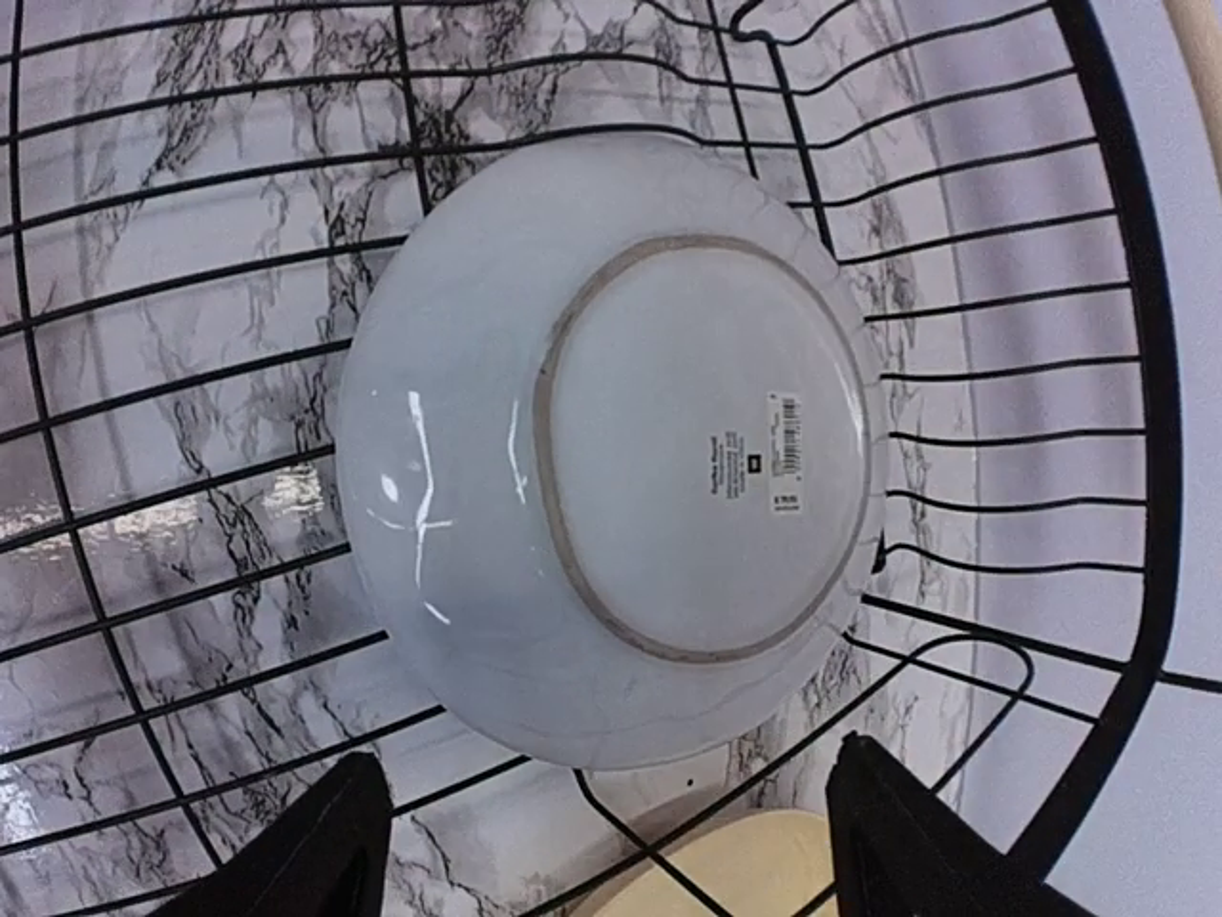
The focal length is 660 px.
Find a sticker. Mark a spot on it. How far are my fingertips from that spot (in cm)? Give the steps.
Where the fingertips would meet: pixel (611, 782), depth ≈ 9.4 cm
Sticker: pixel (783, 405), depth ≈ 20.2 cm
Forward = object depth - fingertip depth = 20.2 - 9.4 = 10.8 cm
Right of the fingertips ≈ 5.7 cm
Down from the fingertips ≈ -6.6 cm
Total distance = sqrt(forward^2 + right^2 + down^2) = sqrt(10.8^2 + 5.7^2 + (-6.6)^2) = 13.9 cm
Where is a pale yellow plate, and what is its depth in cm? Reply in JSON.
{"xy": [760, 864], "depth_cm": 27.1}
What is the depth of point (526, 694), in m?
0.167
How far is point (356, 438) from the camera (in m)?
0.155
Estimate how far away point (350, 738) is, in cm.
18.5
